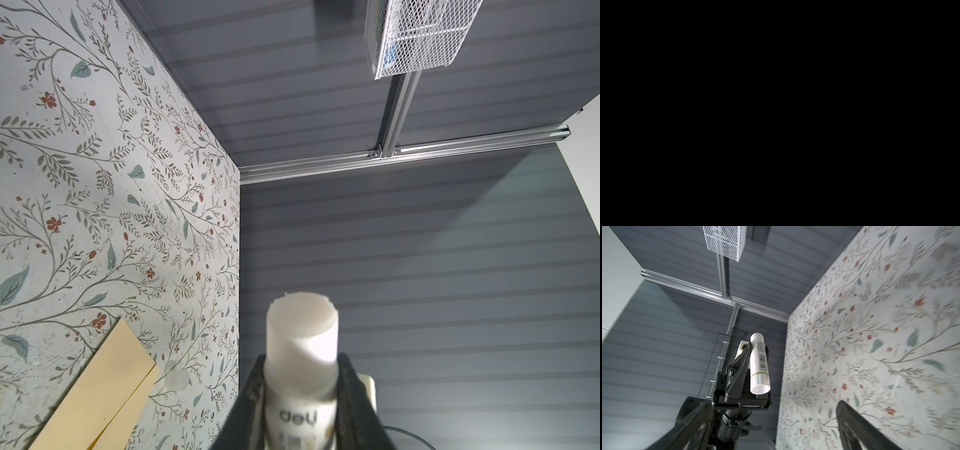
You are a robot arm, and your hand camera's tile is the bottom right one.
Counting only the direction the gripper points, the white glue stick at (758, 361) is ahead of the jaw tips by 3 inches.
